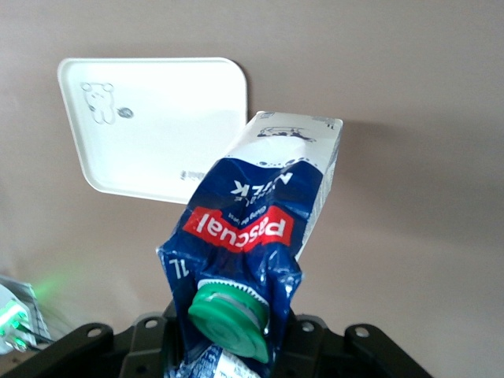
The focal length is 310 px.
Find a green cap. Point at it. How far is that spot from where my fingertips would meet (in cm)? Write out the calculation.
Where the fingertips would meet: pixel (233, 301), depth ≈ 16.4 cm
Green cap: pixel (228, 315), depth ≈ 10.8 cm
Ahead = object depth − fingertip depth = 10.8 − 16.4 = -5.6 cm
Right of the fingertips ≈ 0.2 cm
Down from the fingertips ≈ -1.5 cm
Straight-line distance = √(ahead² + right² + down²) = √((-5.6)² + 0.2² + (-1.5)²) = 5.8 cm
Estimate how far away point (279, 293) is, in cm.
11.1
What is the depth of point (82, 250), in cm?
65.0
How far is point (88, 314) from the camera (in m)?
0.75
